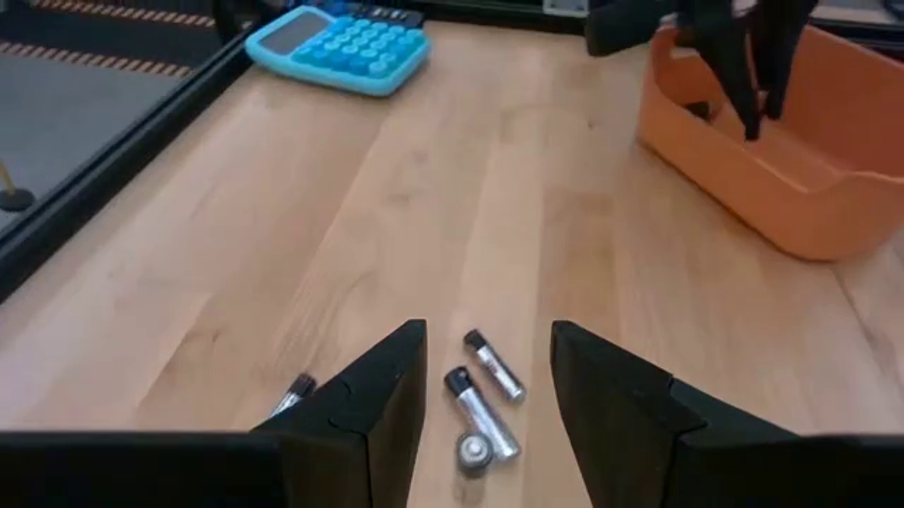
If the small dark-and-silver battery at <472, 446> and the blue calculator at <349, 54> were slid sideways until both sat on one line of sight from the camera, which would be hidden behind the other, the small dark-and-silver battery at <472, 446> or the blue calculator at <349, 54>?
The blue calculator.
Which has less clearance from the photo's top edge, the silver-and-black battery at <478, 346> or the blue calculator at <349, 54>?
The blue calculator.
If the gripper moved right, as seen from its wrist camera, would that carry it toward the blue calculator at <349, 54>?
No.
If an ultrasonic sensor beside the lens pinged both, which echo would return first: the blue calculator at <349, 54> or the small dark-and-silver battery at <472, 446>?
The small dark-and-silver battery.
